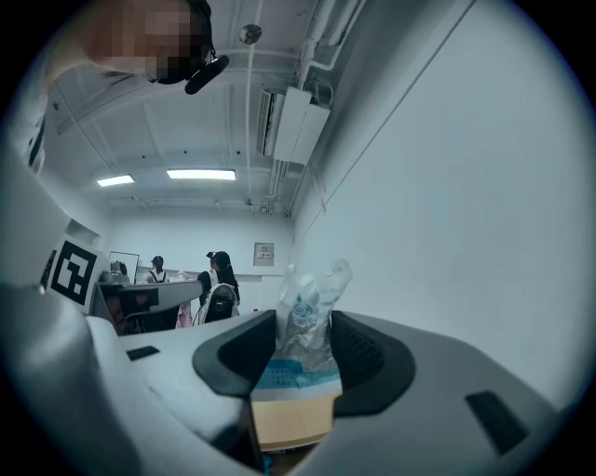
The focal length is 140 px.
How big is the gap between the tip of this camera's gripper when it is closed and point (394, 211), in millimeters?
893

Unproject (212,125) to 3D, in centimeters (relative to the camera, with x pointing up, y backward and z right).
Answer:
(179.0, -155.9, -136.5)

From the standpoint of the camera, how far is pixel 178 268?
8.022 feet

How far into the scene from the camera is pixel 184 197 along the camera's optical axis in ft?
8.366

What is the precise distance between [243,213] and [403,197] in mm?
3309

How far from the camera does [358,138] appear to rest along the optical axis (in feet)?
3.573

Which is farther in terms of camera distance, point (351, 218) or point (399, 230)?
point (351, 218)

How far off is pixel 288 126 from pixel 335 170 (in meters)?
0.770

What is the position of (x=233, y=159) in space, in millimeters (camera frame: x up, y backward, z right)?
(1523, -2218, -1268)

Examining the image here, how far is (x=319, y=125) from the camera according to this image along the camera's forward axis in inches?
53.47

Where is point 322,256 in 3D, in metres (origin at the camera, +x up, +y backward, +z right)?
(-0.180, -1.757, 0.259)

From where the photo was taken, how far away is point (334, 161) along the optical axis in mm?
1571

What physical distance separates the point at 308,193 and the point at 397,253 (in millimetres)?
1953

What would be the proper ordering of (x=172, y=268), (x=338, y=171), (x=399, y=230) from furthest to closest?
(x=172, y=268) → (x=338, y=171) → (x=399, y=230)

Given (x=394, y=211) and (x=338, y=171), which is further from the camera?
(x=338, y=171)

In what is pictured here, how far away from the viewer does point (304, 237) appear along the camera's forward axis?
2.558m

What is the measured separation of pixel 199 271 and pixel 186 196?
1.700 meters

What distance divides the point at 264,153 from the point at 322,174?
881mm

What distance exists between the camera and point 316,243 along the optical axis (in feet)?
6.514

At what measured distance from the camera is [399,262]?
71.4 cm

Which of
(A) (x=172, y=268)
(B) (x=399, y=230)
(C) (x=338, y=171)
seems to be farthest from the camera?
(A) (x=172, y=268)

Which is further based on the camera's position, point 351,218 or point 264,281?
point 264,281

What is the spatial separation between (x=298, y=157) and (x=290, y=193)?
124.2 cm

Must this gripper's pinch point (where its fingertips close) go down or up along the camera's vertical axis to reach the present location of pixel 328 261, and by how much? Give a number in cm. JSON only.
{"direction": "down", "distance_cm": 17.6}

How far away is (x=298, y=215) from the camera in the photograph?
3.057m

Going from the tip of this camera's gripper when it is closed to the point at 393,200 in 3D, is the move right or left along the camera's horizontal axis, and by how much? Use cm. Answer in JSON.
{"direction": "right", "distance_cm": 57.1}

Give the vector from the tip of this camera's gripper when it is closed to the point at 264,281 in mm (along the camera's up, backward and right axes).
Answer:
(-810, -2852, -829)
